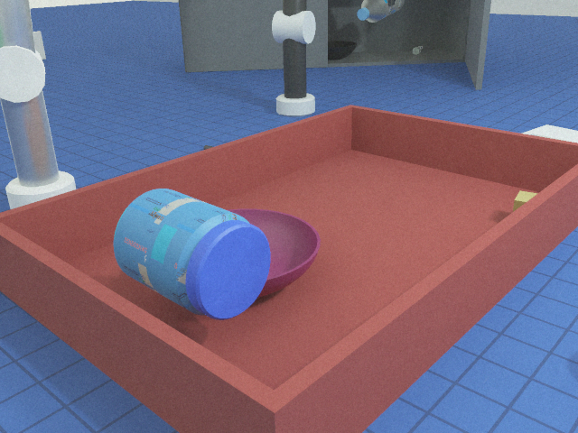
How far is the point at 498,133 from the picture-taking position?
78.9 cm

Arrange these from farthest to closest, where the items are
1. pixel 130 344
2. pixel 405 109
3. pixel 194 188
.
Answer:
pixel 405 109 → pixel 194 188 → pixel 130 344

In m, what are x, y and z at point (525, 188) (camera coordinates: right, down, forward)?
(0.322, -0.039, 0.788)

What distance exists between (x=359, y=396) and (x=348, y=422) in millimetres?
18

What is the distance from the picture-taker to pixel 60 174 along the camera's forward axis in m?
0.798

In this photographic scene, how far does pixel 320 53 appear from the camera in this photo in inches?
67.30

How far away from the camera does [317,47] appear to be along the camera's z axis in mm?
1702

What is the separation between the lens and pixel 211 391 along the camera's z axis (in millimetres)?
350

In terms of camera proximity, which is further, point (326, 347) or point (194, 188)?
point (194, 188)

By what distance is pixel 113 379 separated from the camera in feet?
1.481

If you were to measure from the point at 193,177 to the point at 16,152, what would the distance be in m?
0.230

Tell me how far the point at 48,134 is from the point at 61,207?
186mm

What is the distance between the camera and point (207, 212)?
435 mm

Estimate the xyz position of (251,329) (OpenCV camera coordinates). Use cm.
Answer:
(-3.3, 9.9, 50.4)

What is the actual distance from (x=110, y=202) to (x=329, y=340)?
311 millimetres

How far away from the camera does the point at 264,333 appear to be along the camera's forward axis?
1.637ft

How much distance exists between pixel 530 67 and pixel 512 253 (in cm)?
130.3

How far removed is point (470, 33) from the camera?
1640mm

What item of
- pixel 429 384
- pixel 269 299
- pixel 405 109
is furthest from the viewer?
pixel 405 109

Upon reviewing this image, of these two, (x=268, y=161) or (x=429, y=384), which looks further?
(x=268, y=161)

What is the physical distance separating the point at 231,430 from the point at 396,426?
0.400 ft

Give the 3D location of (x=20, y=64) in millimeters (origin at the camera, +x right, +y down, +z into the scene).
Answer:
(-319, -181, 687)
